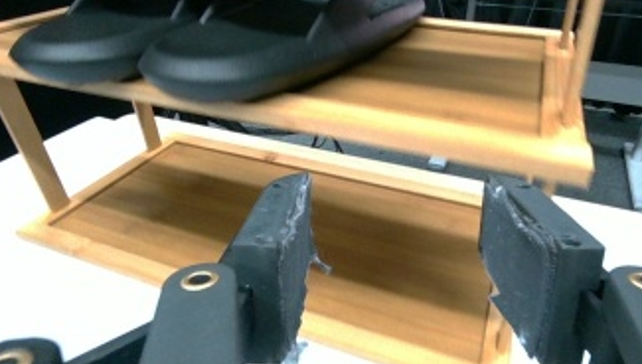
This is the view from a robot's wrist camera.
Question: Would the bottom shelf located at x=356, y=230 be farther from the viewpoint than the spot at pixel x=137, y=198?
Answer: no

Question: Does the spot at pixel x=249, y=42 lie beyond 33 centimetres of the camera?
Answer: no

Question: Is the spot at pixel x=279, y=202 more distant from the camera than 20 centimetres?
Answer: no

